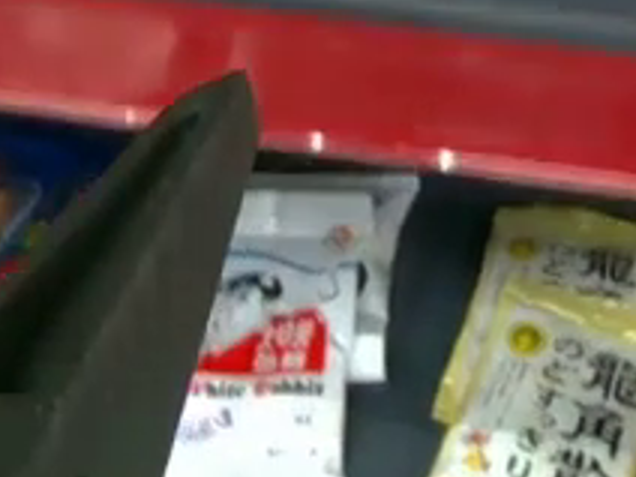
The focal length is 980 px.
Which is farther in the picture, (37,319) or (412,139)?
(412,139)

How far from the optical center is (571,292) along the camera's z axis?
27.57 inches

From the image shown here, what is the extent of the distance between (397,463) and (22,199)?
1.201 feet

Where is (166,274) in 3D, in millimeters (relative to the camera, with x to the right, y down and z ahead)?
(-14, 3, 106)

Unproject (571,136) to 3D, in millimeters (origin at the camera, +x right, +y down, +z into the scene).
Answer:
(73, -28, 277)

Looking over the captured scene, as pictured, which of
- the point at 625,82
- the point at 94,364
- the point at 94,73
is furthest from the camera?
the point at 94,73

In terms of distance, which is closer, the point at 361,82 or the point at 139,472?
the point at 139,472

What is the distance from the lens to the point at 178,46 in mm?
311

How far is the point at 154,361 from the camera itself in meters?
0.104

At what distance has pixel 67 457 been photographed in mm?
88

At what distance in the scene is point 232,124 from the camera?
125 millimetres

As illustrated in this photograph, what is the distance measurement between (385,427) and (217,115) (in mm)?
579

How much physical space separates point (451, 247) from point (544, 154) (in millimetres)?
472

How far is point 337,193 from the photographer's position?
73.7 centimetres

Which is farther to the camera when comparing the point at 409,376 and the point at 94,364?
the point at 409,376

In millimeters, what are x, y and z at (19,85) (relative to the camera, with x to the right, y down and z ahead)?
(-90, -49, 339)

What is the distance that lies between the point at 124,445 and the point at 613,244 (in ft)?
2.219

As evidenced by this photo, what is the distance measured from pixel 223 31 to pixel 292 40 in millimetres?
22

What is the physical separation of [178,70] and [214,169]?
0.202 m

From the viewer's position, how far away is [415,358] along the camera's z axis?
0.705 metres

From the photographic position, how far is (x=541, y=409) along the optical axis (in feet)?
2.118

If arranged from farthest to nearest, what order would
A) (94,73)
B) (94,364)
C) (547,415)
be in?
1. (547,415)
2. (94,73)
3. (94,364)

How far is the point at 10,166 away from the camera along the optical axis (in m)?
0.854
